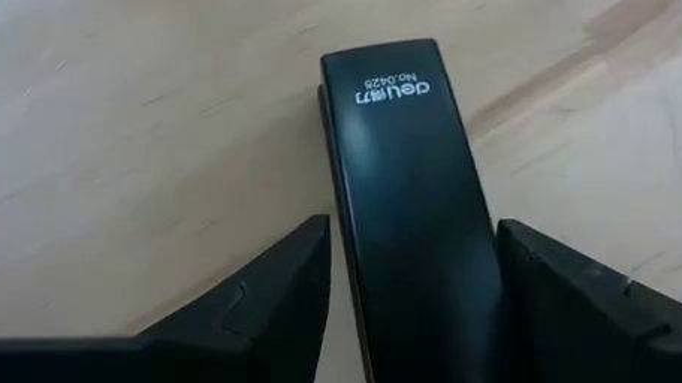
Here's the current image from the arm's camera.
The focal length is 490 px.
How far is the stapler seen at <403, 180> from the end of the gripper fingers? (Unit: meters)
~0.016 meters.
